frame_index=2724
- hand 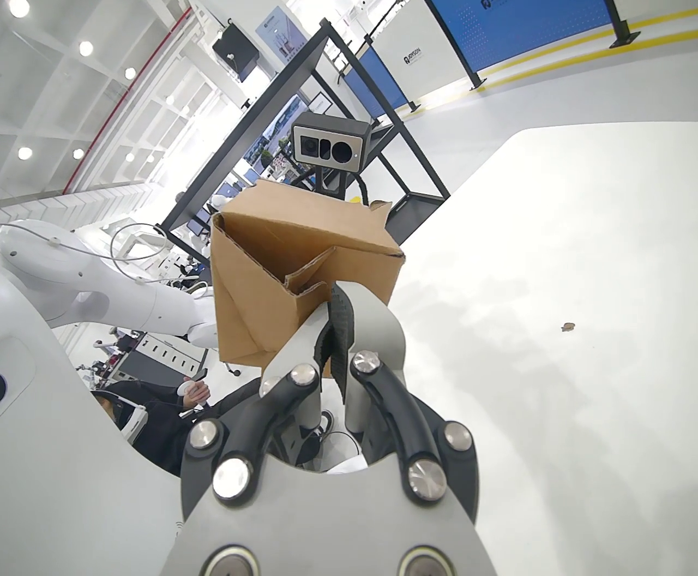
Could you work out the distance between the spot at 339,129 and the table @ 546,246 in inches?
Measured in 3D, the distance from the spot at 339,129 to the table @ 546,246 is 13.5in.
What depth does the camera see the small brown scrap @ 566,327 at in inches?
The distance between the lens and the small brown scrap @ 566,327 is 11.5in.
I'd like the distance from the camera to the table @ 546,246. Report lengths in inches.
The table @ 546,246 appears at a camera distance of 14.4in.
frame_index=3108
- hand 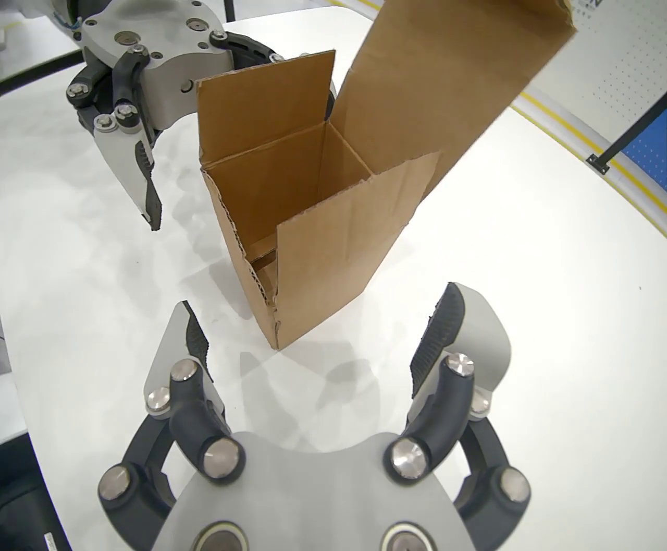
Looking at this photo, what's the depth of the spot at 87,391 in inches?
Judging by eye, the spot at 87,391 is 6.0in from the camera.
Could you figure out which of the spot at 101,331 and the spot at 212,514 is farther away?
Of the spot at 101,331 and the spot at 212,514, the one farther from the camera is the spot at 101,331.
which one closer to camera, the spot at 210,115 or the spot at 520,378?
Weighing the spot at 210,115 against the spot at 520,378 for camera distance, the nearer is the spot at 210,115.
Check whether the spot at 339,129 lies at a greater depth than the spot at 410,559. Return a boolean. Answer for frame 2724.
true
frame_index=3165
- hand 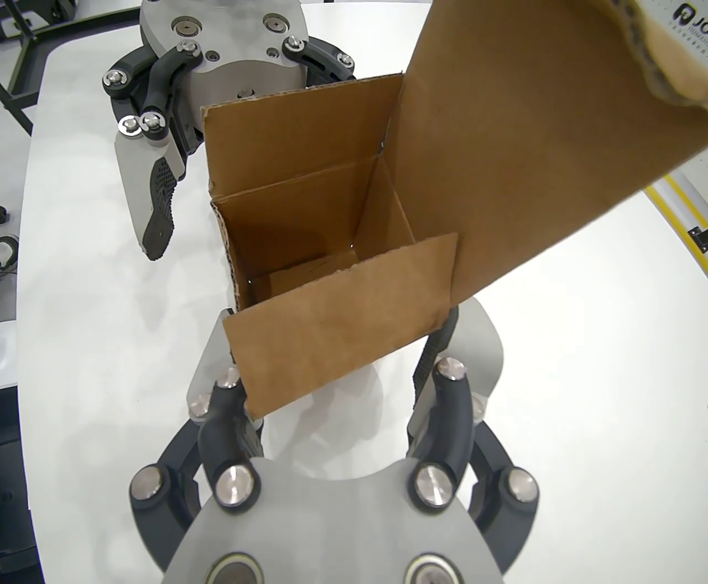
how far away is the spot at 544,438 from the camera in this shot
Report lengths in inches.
Relative to the camera, the spot at 544,438 sits at a depth of 6.9in.
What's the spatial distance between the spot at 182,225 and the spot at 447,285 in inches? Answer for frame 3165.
The Euclidean distance from the spot at 182,225 to the spot at 447,285 measures 7.8in.
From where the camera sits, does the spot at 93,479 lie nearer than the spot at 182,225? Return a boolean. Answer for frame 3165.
true
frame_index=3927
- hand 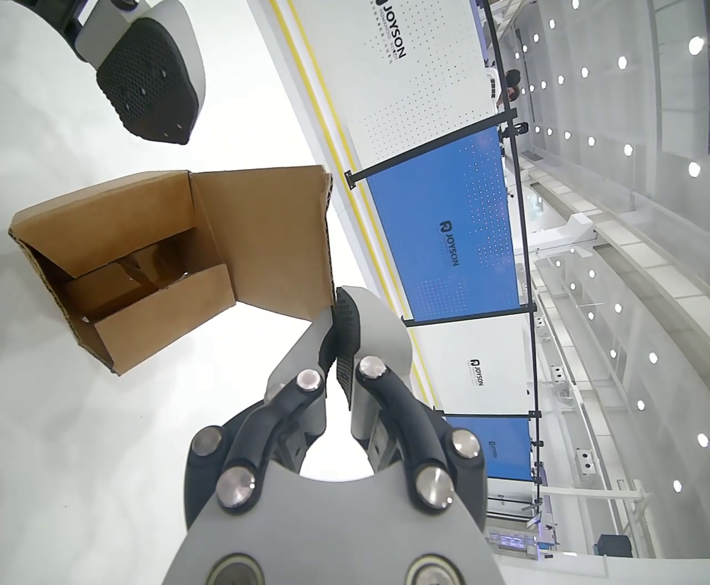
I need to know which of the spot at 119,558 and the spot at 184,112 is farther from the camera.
Looking at the spot at 119,558 and the spot at 184,112, the one further back is the spot at 119,558.
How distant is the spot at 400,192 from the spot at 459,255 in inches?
Straight-line distance, the spot at 459,255 to the spot at 400,192: 28.5in.
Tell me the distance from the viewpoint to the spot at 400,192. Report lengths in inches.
Measured from the camera, the spot at 400,192 is 83.5in away.
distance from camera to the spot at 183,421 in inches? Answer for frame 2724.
The camera sees the spot at 183,421 at a depth of 36.5in.
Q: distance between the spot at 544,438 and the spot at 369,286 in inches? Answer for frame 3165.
The distance from the spot at 544,438 to the spot at 369,286 is 7.5in.
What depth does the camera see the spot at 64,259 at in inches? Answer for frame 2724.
The spot at 64,259 lies at roughly 12.7in from the camera.
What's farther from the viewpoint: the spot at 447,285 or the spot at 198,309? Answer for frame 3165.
Of the spot at 447,285 and the spot at 198,309, the more distant from the viewpoint is the spot at 198,309.
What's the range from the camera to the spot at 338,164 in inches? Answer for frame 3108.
The estimated depth of the spot at 338,164 from the camera is 6.0in.
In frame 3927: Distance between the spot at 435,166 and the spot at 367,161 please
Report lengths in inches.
The 3D distance between the spot at 435,166 and the spot at 367,161 comes to 20.8in.
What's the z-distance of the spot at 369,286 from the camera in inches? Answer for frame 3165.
From where the picture was taken, the spot at 369,286 is about 3.0in away.
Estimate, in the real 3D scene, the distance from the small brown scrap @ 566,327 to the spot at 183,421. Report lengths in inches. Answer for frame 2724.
Going straight from the small brown scrap @ 566,327 to the spot at 183,421 covers 43.3in.
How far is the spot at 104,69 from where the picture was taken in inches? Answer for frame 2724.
The spot at 104,69 is at a depth of 132.8in.
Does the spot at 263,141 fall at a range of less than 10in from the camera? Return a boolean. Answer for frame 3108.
true
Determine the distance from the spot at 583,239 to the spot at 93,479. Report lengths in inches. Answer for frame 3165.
The spot at 93,479 lies at a distance from the spot at 583,239 of about 16.3in.
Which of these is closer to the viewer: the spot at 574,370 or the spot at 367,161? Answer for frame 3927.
Of the spot at 574,370 and the spot at 367,161, the one in front from the camera's view is the spot at 367,161.
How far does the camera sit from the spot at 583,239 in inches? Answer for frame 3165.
The spot at 583,239 lies at roughly 9.6in from the camera.
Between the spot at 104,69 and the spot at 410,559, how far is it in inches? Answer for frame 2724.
The segment joining the spot at 410,559 and the spot at 104,69 has a length of 223.4in.
